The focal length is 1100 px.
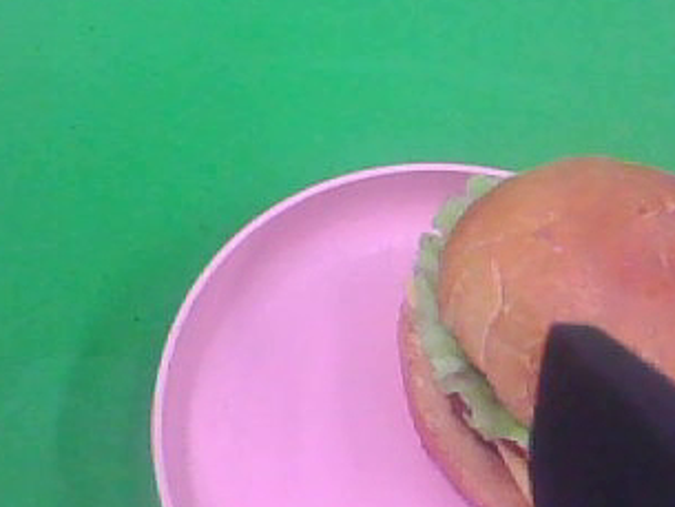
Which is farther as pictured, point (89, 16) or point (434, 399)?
point (89, 16)

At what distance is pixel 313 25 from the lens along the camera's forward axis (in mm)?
501

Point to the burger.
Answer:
[598,315]

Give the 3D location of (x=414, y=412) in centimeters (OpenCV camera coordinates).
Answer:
(2.5, 5.3, 38.9)

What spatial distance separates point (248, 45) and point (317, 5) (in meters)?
0.042

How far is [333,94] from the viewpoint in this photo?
47.9 centimetres

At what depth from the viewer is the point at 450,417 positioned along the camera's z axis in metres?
0.370

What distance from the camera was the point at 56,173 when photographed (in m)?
0.440

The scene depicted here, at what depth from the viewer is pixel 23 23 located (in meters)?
0.483

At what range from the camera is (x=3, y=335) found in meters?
0.399

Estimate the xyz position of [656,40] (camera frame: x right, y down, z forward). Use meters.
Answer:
(0.145, -0.098, 0.519)

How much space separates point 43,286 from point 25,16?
14.4 cm

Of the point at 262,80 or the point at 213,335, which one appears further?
the point at 262,80

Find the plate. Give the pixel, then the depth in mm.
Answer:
[262, 454], 384 mm

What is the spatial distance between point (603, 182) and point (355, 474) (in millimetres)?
131

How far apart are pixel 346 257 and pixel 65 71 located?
5.97 inches

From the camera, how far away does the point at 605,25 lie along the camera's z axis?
521 millimetres

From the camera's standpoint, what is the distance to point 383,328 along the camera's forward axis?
16.42 inches

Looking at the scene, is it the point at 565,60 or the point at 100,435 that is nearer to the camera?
the point at 100,435
